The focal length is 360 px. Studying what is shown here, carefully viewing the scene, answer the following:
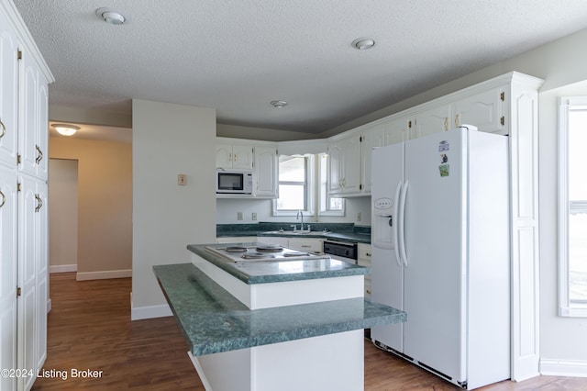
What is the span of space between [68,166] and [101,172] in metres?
1.09

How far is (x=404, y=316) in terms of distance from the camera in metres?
1.71

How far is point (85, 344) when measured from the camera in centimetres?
340

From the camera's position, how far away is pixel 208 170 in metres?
4.55

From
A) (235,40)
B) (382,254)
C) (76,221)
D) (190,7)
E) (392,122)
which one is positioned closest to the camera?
(190,7)

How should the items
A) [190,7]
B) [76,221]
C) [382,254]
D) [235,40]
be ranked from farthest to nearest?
[76,221]
[382,254]
[235,40]
[190,7]

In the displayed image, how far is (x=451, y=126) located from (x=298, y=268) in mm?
2003

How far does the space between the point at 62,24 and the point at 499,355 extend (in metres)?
3.89

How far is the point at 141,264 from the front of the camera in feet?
13.7

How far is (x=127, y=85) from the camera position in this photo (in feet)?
12.2

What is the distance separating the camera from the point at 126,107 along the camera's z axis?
15.1 feet

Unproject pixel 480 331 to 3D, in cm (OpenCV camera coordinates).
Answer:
(132, 96, 253)

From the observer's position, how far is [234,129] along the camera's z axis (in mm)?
5496

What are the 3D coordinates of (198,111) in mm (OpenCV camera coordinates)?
(-1194, -1056, 4504)

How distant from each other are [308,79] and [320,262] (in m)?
2.09

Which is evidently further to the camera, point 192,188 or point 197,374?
point 192,188

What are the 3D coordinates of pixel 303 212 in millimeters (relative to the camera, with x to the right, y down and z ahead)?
(152, 267, 5645)

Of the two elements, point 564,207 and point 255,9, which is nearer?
point 255,9

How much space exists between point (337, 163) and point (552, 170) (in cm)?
255

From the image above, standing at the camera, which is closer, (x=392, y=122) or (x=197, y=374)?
(x=197, y=374)

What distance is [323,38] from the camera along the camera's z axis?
2.65 meters

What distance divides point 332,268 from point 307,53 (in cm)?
185

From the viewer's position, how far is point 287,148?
534cm
